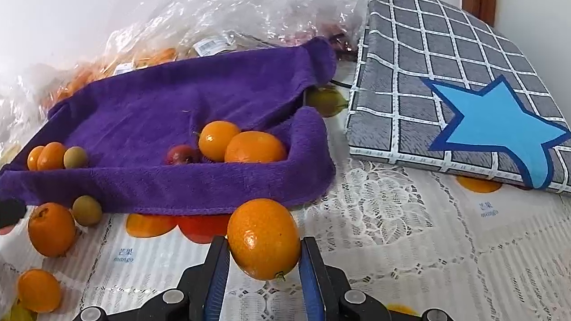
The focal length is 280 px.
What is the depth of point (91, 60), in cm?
46.1
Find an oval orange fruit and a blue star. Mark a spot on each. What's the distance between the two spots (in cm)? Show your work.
Oval orange fruit: pixel (262, 232), depth ≈ 10.8 cm
Blue star: pixel (491, 120), depth ≈ 17.2 cm
Gap in the image plane ≈ 20.5 cm
Depth gap = 17.2 − 10.8 = 6.4 cm
Straight-line distance = √(gap in the image plane² + depth gap²) = √(20.5² + 6.4²) = 21.5 cm
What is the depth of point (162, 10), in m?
0.393
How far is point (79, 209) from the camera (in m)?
0.177
